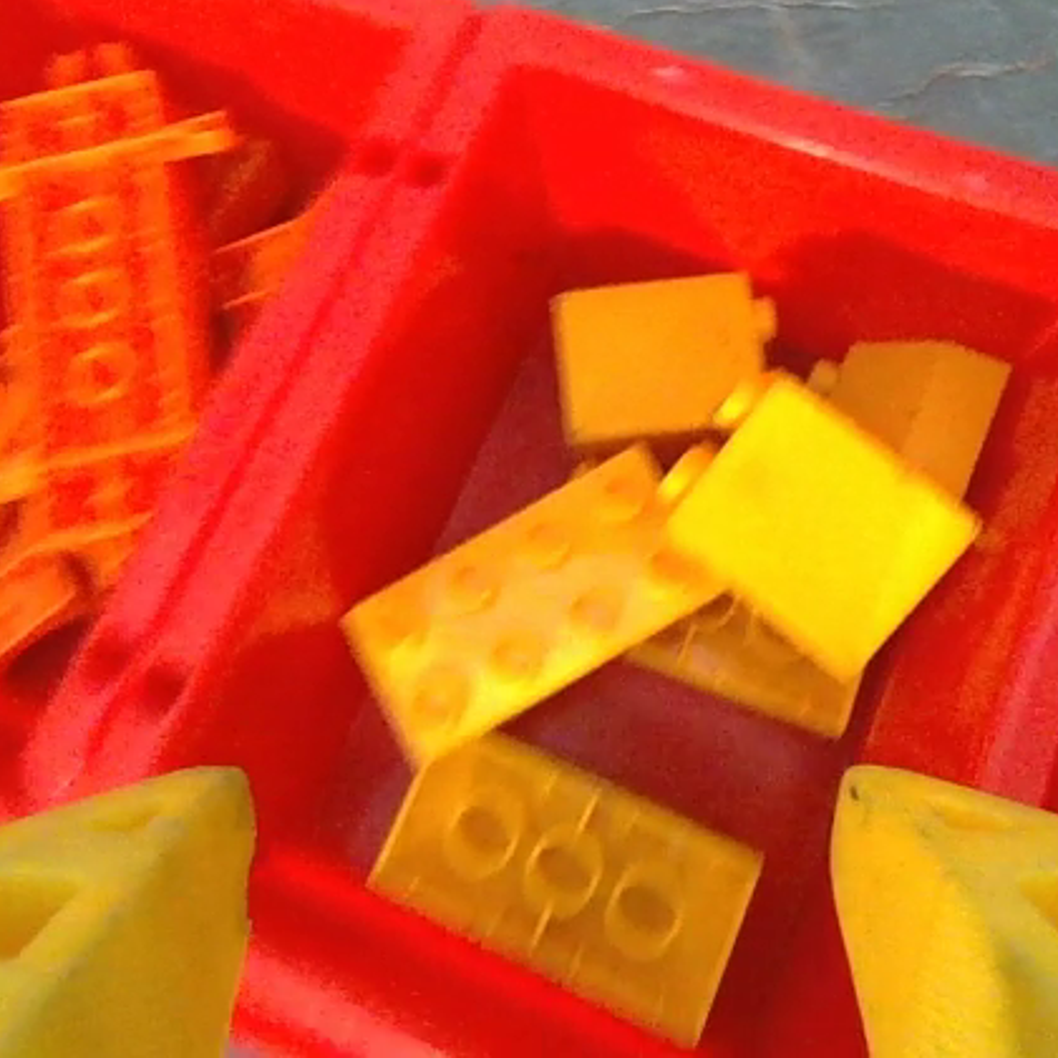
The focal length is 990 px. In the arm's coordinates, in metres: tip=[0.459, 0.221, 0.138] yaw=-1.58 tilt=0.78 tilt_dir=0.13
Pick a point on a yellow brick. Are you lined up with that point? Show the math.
Yellow brick: pixel (512, 845)
Going straight down, the gripper lands at: (614, 791)
Offset right in the image ≈ -0.018 m
Offset up in the image ≈ -0.009 m
Image right, in the arm's axes = (cos(yaw), sin(yaw)) = (cos(-1.58), sin(-1.58)) = (-0.009, -1.000)
Image up, in the arm's axes = (-sin(yaw), cos(yaw)) = (1.000, -0.009)
Move = offset right · image right + offset up · image up = -0.018 · (-0.009, -1.000) + (-0.009) · (1.000, -0.009) = (-0.009, 0.018) m
New position = tip + move = (0.459, 0.221) + (-0.009, 0.018) = (0.450, 0.239) m
Length of the move = √((-0.009)² + 0.018²) = 0.02012 m
Lined up (within 0.02 m)? 0.02012 ≥ 0.02, so no
